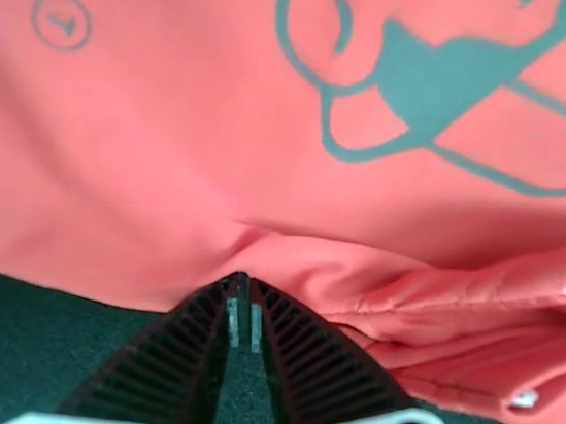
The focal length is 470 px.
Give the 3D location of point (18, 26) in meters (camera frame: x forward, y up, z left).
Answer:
(0.112, 0.045, 0.065)

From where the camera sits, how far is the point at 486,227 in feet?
0.441

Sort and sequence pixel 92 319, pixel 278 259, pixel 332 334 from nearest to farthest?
pixel 332 334 < pixel 278 259 < pixel 92 319

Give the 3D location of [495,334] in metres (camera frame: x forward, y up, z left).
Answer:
(0.135, -0.035, -0.059)

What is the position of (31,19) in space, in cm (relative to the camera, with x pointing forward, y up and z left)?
(11.2, 4.7, 6.1)

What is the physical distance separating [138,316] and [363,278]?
0.083 m

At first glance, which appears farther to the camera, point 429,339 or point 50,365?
point 50,365

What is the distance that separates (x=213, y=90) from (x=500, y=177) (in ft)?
0.258

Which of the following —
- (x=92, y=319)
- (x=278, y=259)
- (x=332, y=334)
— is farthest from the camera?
(x=92, y=319)

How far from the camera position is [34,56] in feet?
0.377

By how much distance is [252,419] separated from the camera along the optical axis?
0.610ft

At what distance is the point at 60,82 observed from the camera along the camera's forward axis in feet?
0.386

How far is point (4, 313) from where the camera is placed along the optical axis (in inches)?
6.82

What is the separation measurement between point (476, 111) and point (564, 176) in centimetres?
2.9

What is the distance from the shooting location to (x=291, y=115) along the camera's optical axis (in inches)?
4.85

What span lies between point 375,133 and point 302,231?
34mm

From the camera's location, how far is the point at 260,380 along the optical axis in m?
0.174

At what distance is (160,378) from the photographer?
89mm

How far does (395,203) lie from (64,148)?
9.2 centimetres

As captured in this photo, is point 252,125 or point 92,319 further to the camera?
point 92,319

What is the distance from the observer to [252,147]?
12.7 centimetres

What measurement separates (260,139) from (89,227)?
0.057 meters
